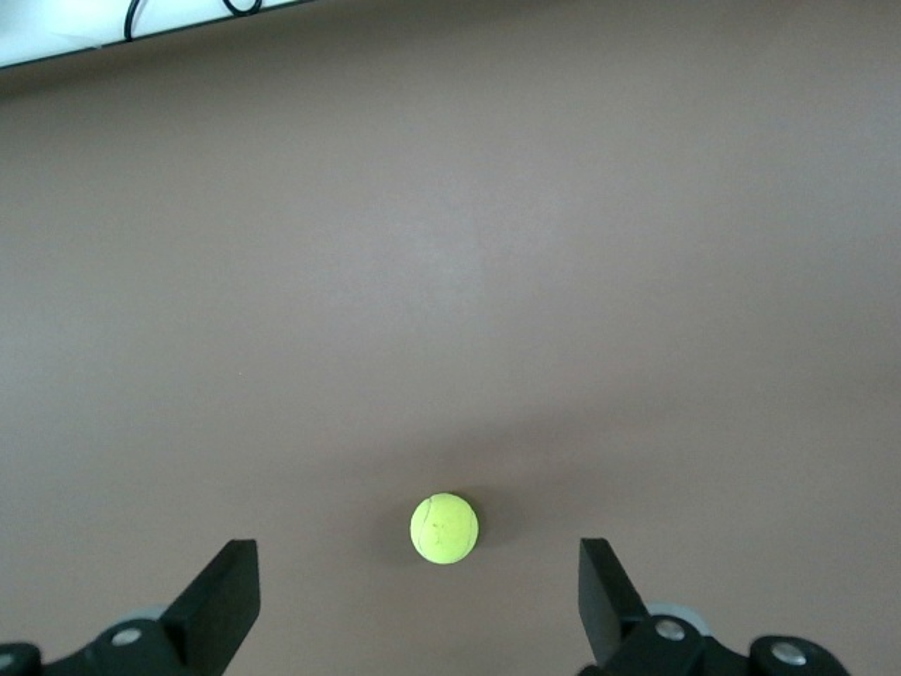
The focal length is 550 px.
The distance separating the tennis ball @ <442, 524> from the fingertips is 0.357 metres.
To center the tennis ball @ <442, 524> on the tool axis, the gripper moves 0.002 metres left and 0.135 metres down.
